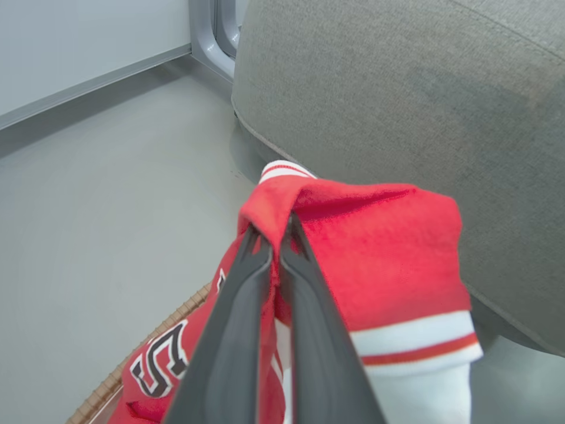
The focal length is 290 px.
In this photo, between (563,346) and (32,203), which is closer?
(563,346)

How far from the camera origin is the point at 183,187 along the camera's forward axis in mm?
461

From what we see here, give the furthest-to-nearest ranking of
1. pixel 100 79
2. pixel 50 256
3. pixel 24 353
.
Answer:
pixel 100 79 → pixel 50 256 → pixel 24 353

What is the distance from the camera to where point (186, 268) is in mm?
391

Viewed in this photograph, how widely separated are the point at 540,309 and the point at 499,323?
0.168 ft

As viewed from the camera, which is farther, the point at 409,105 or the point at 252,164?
the point at 252,164

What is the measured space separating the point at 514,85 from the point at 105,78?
565mm

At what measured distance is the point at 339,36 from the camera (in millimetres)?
263

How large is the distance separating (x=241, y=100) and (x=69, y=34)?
280 mm

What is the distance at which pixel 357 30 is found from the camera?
25.4cm

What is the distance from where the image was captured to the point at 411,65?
0.805 feet

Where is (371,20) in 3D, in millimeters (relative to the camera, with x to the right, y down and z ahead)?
(76, -163, 248)

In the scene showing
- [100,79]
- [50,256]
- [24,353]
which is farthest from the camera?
[100,79]

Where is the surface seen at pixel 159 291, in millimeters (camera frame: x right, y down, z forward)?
(-162, 105, 365)

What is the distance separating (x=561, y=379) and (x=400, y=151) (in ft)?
1.647

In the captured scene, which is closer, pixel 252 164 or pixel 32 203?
pixel 32 203

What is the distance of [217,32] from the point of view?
0.565 metres

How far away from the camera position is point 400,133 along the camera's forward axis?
0.898 feet

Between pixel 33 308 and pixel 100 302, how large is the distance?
0.251 feet

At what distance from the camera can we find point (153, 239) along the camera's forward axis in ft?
1.315

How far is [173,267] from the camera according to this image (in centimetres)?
38.7

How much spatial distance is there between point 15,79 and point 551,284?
0.680m

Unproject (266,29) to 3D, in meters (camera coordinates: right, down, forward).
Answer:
(-0.016, -0.191, 0.303)
